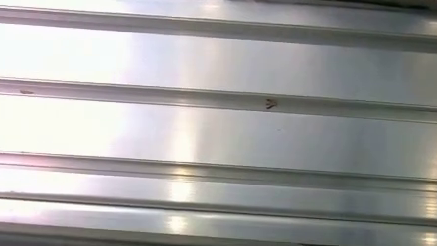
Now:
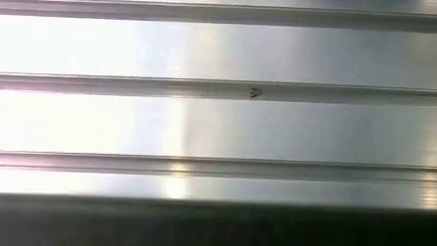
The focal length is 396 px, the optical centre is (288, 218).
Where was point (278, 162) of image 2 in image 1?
[288, 173]
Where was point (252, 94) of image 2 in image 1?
[268, 106]
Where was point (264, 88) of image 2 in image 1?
[280, 100]
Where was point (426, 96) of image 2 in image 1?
[433, 113]
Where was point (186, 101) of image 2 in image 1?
[200, 110]
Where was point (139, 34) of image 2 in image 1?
[156, 45]
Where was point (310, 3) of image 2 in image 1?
[323, 22]
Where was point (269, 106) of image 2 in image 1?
[281, 118]
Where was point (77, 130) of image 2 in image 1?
[91, 136]
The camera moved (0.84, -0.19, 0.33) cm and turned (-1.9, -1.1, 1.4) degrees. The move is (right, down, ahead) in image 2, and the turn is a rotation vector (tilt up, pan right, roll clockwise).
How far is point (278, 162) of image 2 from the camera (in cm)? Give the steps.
In image 1: (288, 173)
Lens distortion: small
Without the rotation = (288, 173) rotated by (1.9, 1.1, -1.4) degrees = (294, 160)
Parallax in x = 294 - 278 = 16 px
Pixels from centre = 294 - 288 = 6 px
Depth = (focal length · move right - pixels from centre · move ahead) / parallax = (396 · 0.84 - 6 · 0.33) / 16 = (332.64 - 1.98) / 16 = 330.66 / 16 = 20.7 cm
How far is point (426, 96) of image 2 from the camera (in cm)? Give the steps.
In image 1: (433, 113)
Lens distortion: small
Without the rotation = (433, 113) rotated by (1.9, 1.1, -1.4) degrees = (440, 94)
Parallax in x = 440 - 426 = 14 px
Pixels from centre = 440 - 288 = 152 px
Depth = (focal length · move right - pixels from centre · move ahead) / parallax = (396 · 0.84 - 152 · 0.33) / 14 = (332.64 - 50.16) / 14 = 282.48 / 14 = 20.2 cm
